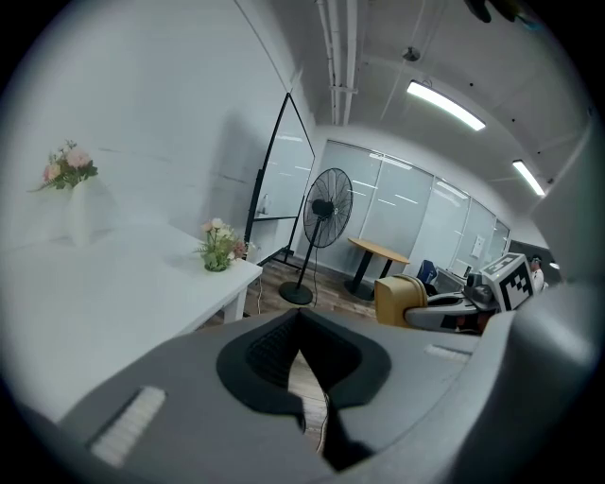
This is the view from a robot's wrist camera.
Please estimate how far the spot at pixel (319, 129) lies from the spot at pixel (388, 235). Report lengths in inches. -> 97.9 in
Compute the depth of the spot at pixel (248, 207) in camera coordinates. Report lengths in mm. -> 1294 mm
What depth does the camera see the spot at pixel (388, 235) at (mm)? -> 2471 mm
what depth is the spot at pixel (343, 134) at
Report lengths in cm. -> 232.8 cm
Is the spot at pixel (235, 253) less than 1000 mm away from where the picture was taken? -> Yep
